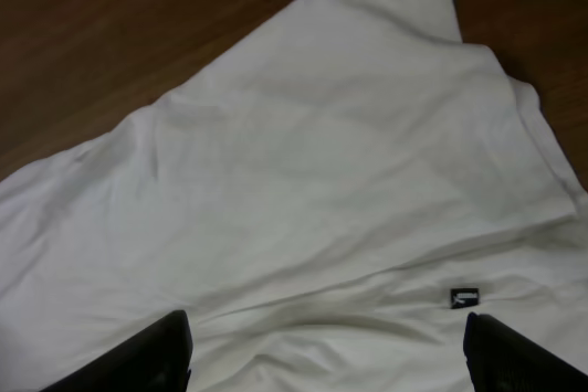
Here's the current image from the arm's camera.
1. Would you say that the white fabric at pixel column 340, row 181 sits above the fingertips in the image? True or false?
True
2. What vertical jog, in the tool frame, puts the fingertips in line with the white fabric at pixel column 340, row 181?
2.2 cm down
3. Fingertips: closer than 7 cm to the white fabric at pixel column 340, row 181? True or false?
False
